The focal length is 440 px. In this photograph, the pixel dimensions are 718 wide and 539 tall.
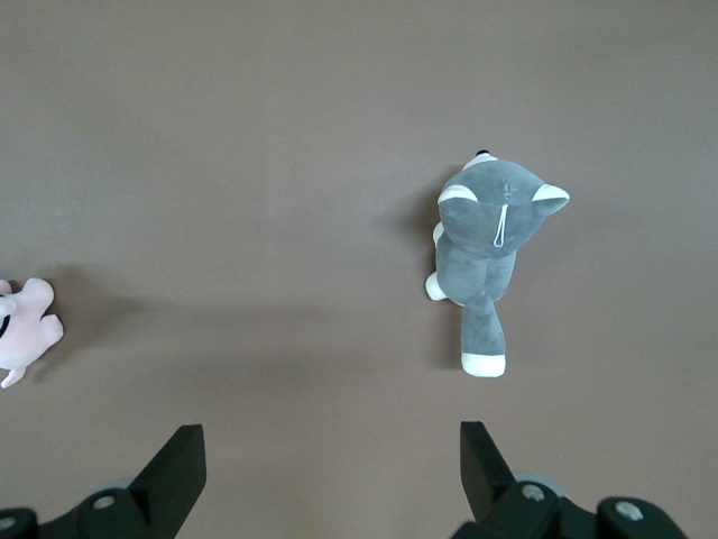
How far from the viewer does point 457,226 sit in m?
0.485

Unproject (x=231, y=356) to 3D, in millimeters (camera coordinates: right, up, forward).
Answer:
(-187, -122, 622)

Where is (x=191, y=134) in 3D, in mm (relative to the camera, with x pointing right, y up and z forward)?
(-237, 190, 599)

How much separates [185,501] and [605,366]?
65.6 centimetres

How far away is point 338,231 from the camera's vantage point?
613 mm

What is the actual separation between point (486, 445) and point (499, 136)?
1.841 ft

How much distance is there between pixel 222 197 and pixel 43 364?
13.92 inches

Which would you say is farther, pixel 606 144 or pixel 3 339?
pixel 606 144

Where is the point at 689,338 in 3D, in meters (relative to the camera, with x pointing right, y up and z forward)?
(0.484, -0.099, 0.635)

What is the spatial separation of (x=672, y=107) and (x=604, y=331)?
33.4 cm

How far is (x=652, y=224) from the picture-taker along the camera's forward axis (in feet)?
2.043

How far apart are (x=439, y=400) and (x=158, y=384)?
40.7 cm

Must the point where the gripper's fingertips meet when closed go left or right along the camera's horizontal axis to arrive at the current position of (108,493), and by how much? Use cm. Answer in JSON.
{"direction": "left", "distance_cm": 5.1}

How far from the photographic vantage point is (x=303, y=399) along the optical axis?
629 mm

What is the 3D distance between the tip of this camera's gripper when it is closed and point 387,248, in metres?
0.464

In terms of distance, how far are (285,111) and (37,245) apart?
0.396 metres

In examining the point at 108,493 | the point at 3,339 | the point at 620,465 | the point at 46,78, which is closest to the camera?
the point at 108,493

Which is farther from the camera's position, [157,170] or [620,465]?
[620,465]

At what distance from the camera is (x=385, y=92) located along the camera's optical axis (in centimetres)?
60.2

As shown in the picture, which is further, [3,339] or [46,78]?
[46,78]

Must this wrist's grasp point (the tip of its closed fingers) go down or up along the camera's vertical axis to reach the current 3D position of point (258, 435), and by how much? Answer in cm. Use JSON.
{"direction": "down", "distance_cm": 17.9}

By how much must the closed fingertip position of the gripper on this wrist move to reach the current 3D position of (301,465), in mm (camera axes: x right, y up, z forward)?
(-78, -225, 472)

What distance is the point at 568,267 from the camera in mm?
624

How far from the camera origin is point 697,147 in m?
0.616

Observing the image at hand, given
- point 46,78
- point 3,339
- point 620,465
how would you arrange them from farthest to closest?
point 620,465 > point 46,78 > point 3,339

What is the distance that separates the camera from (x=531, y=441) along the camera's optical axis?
2.102 ft

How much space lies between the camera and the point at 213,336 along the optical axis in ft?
2.032
